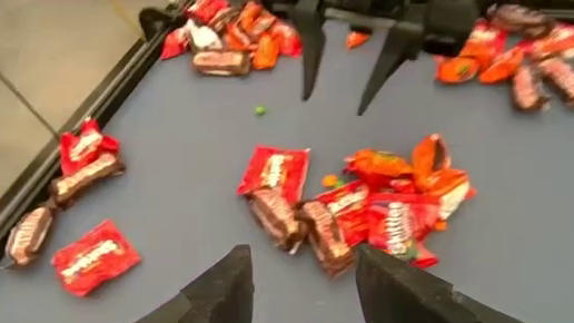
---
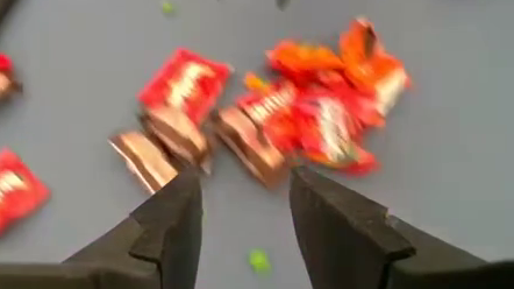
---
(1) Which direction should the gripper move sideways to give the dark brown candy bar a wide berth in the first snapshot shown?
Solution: right
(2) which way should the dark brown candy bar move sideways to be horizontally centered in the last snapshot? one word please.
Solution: right
